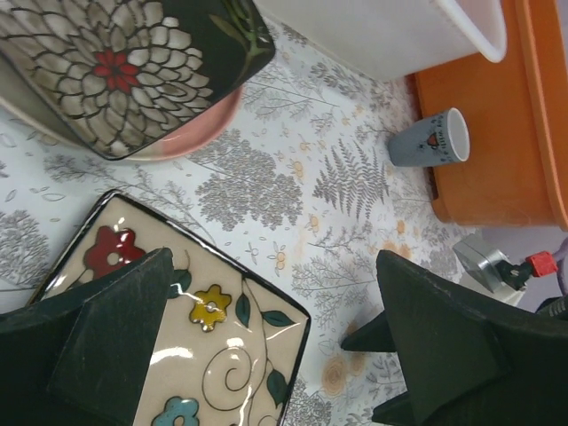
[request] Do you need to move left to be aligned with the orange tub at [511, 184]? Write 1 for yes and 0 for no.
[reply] 0
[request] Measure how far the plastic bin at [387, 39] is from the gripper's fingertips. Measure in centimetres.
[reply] 31.6 centimetres
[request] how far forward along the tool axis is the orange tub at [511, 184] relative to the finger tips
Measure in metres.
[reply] 0.248 metres
